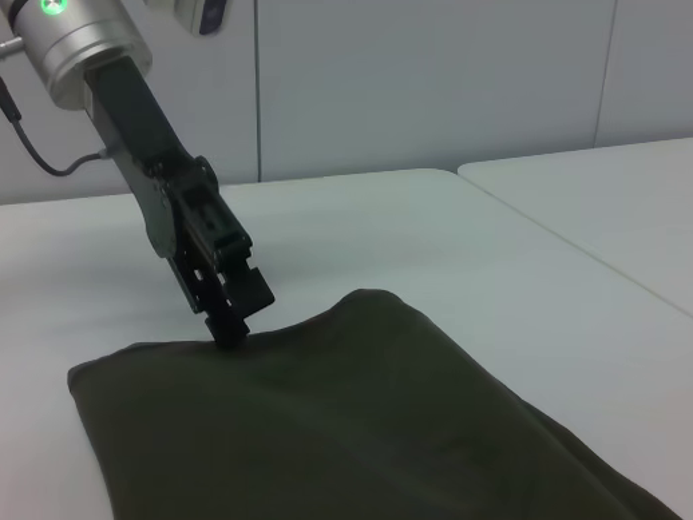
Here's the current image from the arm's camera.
### Is the surface at 530,4 further away from the camera than the surface at 3,380? Answer yes or no.
yes

### What's the as-the-crow-flies distance from the surface at 277,10 to the surface at 3,380?
About 429 millimetres.

### So how far away from us is the surface at 400,276 in this picture?
Estimated at 594 millimetres.

